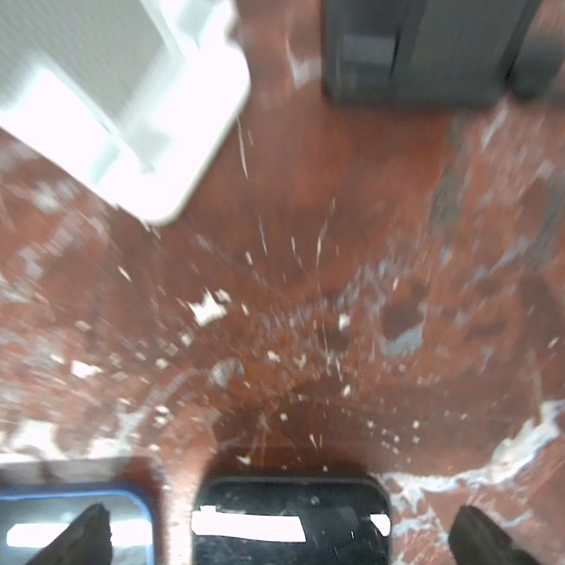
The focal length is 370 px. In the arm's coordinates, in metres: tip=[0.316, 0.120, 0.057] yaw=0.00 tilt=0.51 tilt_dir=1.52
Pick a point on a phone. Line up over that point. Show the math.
Phone: pixel (289, 538)
Where the gripper would land: (278, 459)
Gap right in the picture ≈ 0.004 m
Gap up in the picture ≈ -0.024 m
Picture right, in the arm's axes = (cos(yaw), sin(yaw)) = (cos(0.00), sin(0.00)) = (1.000, 0.000)
Picture up, in the arm's axes = (-sin(yaw), cos(yaw)) = (0.000, 1.000)
Move = gap right · picture right + gap up · picture up = 0.004 · (1.000, 0.000) + (-0.024) · (0.000, 1.000) = (0.004, -0.024) m
Target = tip + move = (0.316, 0.120) + (0.004, -0.024) = (0.320, 0.096) m
Length of the move = √(0.004² + (-0.024)²) = 0.024 m
Lined up before the move (within 0.02 m)? 0.024 ≥ 0.02, so no
